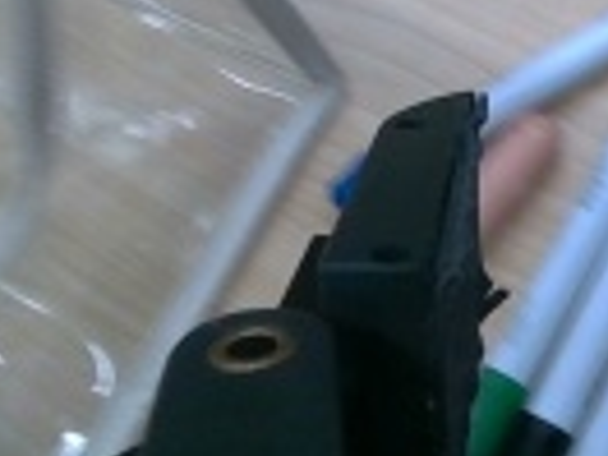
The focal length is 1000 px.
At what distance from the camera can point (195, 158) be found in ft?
1.111

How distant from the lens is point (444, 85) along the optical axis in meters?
0.326

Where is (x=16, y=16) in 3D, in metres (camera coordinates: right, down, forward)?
(-0.097, -0.075, 0.375)

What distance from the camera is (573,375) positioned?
0.272m

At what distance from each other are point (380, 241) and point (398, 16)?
0.274m

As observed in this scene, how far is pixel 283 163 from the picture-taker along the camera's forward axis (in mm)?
325

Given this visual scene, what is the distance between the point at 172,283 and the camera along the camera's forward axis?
32.6cm

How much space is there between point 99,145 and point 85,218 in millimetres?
25

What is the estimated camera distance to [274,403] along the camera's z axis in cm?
6.7

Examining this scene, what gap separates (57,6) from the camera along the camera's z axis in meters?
0.372

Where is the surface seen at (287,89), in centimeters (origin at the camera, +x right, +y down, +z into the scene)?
(-0.4, -4.6, 33.8)

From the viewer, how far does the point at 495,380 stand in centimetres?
27.7

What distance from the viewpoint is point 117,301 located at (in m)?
0.329

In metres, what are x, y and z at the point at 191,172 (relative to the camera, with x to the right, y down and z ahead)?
(-0.034, -0.018, 0.337)
